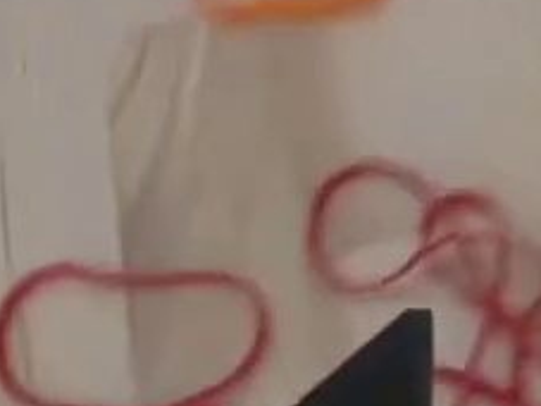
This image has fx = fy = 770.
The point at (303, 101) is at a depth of 20 cm.
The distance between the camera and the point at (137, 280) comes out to 20 cm.
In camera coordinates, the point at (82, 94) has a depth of 22 cm.
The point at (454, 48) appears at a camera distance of 19 cm.
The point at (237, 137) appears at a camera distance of 20 cm.
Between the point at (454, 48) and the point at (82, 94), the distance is 10 cm.
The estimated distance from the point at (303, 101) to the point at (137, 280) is 6 cm.
